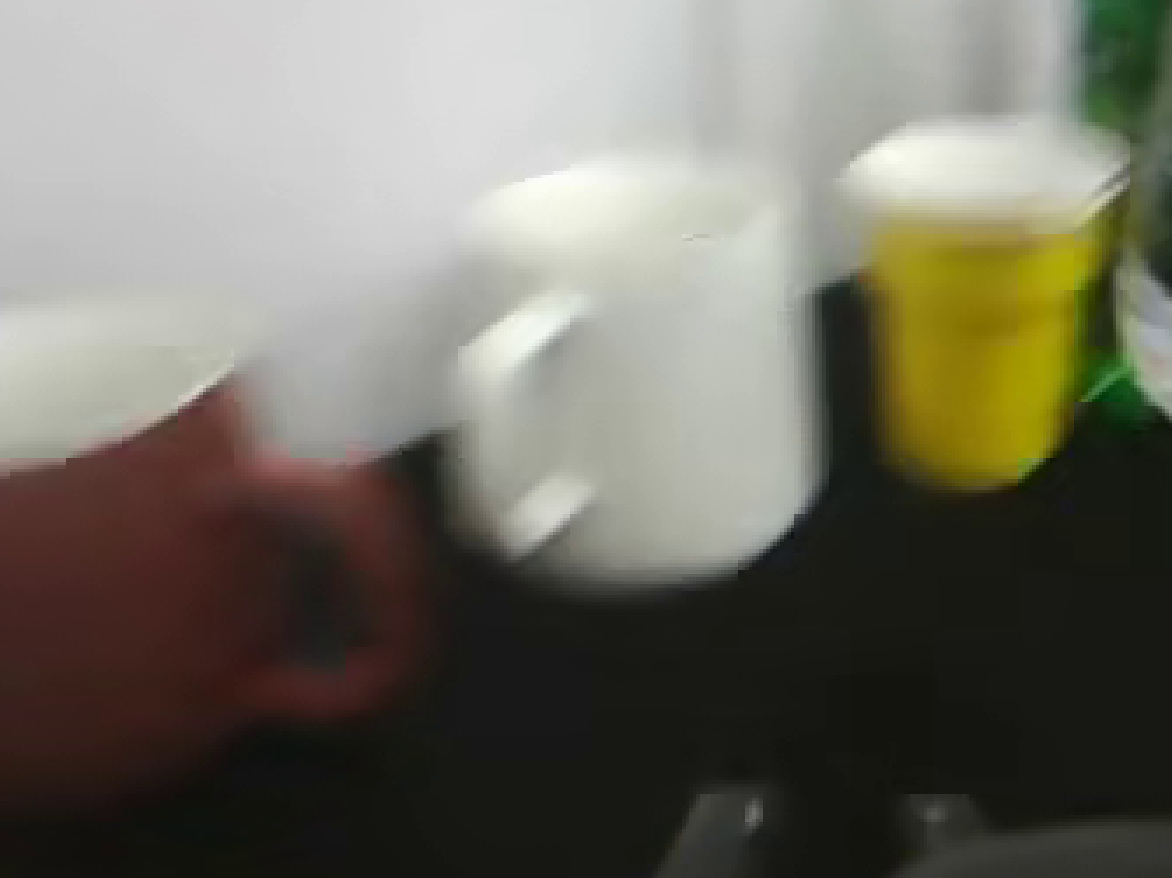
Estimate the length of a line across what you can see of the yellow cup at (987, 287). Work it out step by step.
Real size ≈ 11.3 cm
Edges: (980, 122), (996, 489)
Apparent size = √((996 - 980)² + (489 - 122)²) = 367 px
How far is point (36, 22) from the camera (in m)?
0.41
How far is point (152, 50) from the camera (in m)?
0.43
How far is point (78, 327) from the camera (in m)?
0.41
